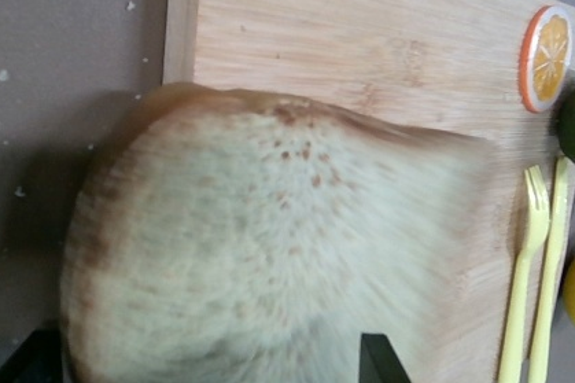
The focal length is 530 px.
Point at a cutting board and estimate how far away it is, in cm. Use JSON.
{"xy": [294, 0], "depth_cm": 17.2}
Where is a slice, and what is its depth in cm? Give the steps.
Position in the image: (546, 45)
Edges: (534, 112), (555, 5)
Size in the image = sqrt((555 - 534)**2 + (112 - 5)**2) = 109 px
True size ~ 5.9 cm
Depth = focal length * true size / size in the image = 530 * 5.9 / 109 = 28.7 cm
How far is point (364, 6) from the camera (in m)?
0.194
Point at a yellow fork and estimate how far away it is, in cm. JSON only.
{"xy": [538, 196], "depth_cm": 30.5}
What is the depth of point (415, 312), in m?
0.241
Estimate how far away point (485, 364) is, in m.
0.321
